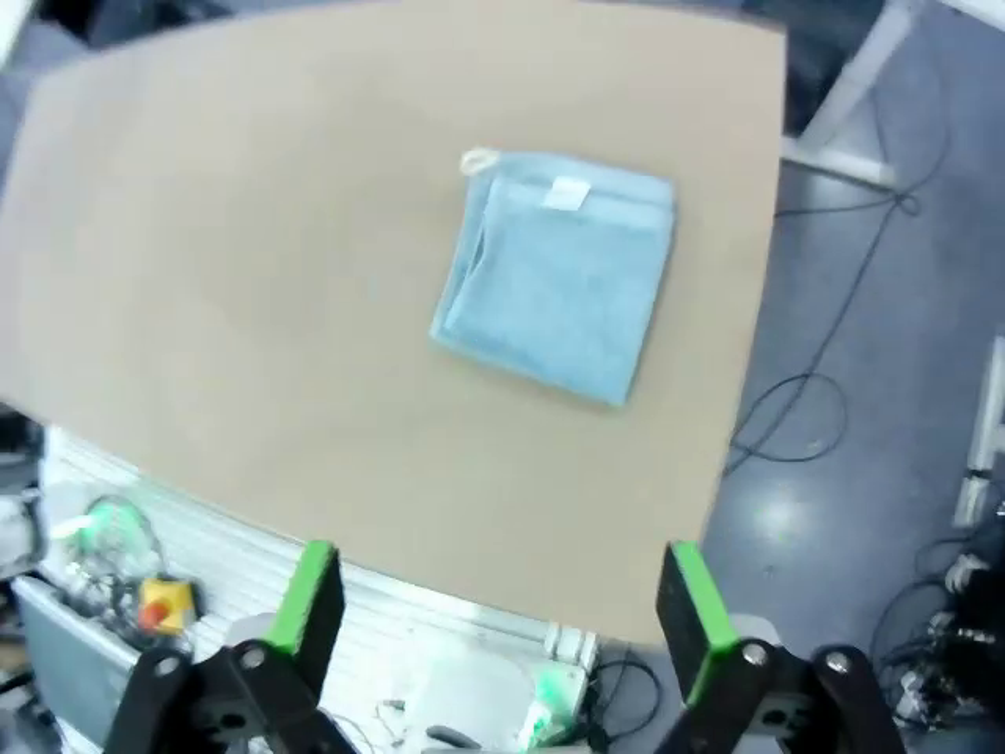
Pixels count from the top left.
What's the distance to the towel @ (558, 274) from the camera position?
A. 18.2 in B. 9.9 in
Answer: A.
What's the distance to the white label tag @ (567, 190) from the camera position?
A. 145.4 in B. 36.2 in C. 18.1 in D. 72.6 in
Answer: C.
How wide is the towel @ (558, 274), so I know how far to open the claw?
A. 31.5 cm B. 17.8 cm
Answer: B.
